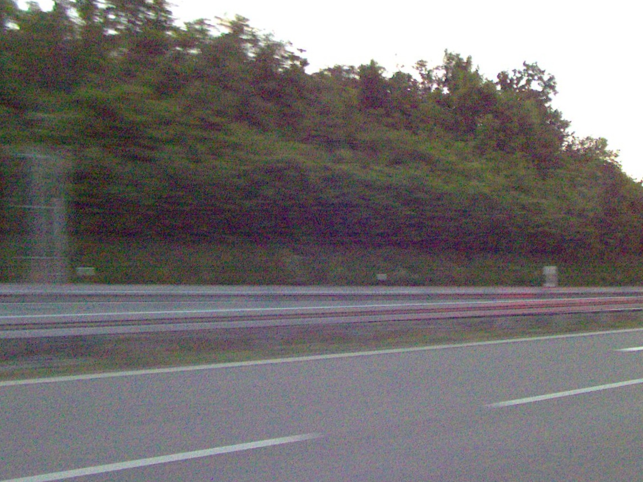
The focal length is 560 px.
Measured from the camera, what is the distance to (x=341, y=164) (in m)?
28.0

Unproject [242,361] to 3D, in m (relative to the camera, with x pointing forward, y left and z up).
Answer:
(8.99, 1.25, -1.86)

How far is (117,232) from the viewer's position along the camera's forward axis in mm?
22837

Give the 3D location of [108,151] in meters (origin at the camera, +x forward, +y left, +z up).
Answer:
(24.29, 8.87, 3.57)

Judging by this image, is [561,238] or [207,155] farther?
[561,238]

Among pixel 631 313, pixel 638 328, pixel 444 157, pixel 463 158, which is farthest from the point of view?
pixel 463 158

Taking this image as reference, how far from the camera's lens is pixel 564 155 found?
4483 centimetres

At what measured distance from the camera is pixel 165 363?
8.75 metres

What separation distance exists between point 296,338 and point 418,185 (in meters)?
19.4

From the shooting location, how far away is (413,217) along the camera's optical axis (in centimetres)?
2943

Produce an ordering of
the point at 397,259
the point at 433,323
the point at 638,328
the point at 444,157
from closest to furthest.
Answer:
the point at 433,323
the point at 638,328
the point at 397,259
the point at 444,157

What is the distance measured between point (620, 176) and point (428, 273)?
18.4 metres

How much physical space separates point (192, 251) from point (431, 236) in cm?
1298

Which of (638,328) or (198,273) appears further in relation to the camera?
(198,273)

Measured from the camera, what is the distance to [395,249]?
28.5 meters

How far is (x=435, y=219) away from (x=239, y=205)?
11.1 m

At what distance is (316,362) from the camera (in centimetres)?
880

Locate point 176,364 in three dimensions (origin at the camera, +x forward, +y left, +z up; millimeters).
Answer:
(8635, 2195, -1823)

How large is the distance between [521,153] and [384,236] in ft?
59.4

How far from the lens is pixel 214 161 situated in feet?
82.3

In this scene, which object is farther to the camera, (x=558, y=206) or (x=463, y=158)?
(x=463, y=158)

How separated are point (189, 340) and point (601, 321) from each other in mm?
11795

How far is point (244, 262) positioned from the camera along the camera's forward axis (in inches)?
929
